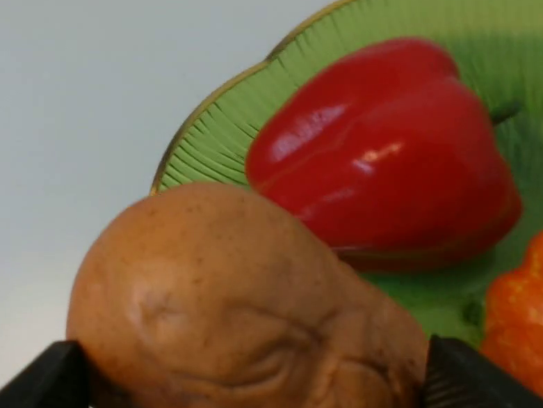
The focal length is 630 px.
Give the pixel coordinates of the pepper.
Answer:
(382, 157)

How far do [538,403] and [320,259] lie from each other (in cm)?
4.2

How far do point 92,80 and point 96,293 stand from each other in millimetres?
190

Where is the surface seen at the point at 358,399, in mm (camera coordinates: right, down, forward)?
(15, 34, 110)

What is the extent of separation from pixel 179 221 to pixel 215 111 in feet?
0.491

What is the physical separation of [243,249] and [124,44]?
0.203 metres

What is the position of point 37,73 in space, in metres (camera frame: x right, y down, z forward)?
(-0.106, -0.059, 0.281)

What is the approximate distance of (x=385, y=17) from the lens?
10.37 inches

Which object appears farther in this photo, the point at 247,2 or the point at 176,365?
the point at 247,2

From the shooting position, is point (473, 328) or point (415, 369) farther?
point (473, 328)

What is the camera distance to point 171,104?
27.0cm

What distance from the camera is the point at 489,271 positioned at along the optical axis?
0.232m

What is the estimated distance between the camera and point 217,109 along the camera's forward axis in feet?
0.834

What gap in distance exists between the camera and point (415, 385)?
0.121 m

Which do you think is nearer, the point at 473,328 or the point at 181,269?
the point at 181,269

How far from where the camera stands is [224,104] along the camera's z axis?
25.5 cm

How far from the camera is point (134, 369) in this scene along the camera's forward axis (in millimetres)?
103

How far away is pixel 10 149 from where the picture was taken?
10.49 inches

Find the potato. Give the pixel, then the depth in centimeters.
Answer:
[236, 310], 10.3 centimeters
